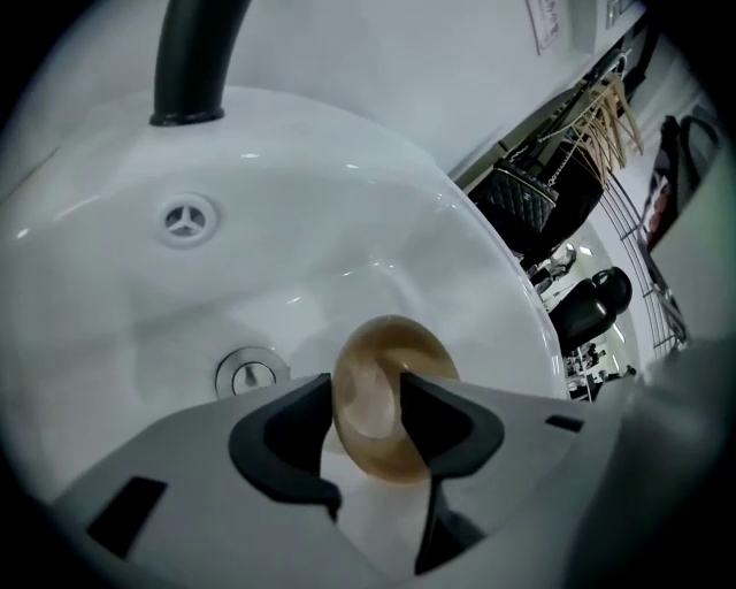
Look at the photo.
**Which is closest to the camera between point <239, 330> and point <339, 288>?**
point <239, 330>

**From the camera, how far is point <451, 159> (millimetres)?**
314 millimetres

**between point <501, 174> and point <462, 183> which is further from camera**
point <462, 183>

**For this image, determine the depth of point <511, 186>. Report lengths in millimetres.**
305 millimetres

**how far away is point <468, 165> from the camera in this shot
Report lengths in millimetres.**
341 millimetres

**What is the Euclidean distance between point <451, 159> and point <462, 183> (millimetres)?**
88 millimetres

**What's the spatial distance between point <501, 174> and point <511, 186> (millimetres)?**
38 millimetres

